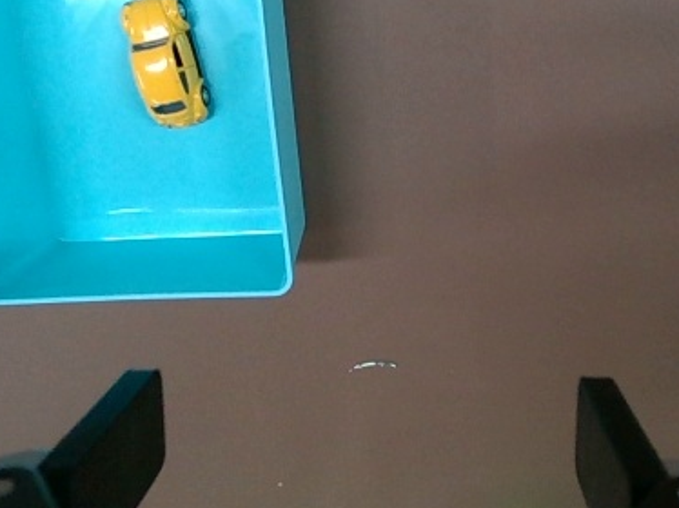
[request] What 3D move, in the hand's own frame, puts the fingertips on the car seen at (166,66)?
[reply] 0.178 m to the left, 0.094 m up, 0.372 m forward.
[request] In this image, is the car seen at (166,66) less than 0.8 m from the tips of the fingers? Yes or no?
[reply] Yes.
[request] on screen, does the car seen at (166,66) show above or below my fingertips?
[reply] Above.
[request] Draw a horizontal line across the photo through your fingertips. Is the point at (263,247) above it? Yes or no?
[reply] Yes.
